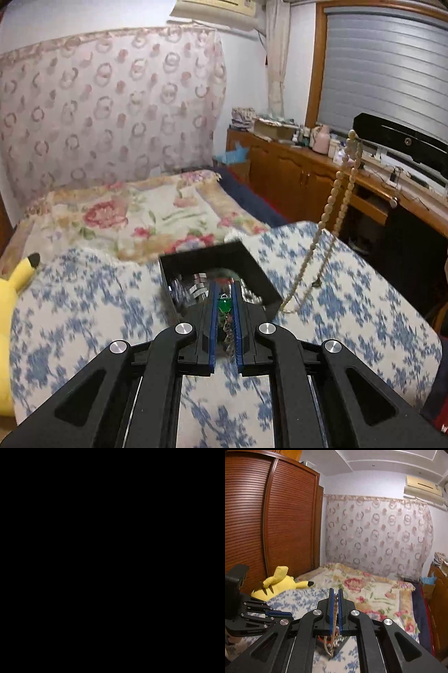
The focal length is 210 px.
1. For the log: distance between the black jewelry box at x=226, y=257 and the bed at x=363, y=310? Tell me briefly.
About 10.4 inches.
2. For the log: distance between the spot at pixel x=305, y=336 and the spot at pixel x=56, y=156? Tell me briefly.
About 85.1 inches.
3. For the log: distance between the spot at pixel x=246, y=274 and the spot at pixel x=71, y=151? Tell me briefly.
About 78.1 inches.
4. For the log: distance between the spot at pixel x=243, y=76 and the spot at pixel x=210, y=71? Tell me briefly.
About 16.0 inches.
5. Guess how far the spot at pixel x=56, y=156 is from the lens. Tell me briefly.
Around 55.6 inches.
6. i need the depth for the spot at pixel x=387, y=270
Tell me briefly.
Approximately 26.7 inches.
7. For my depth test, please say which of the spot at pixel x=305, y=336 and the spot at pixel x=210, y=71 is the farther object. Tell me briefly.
The spot at pixel x=210, y=71 is farther.
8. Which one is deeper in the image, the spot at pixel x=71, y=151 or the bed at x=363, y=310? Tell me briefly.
That's the spot at pixel x=71, y=151.
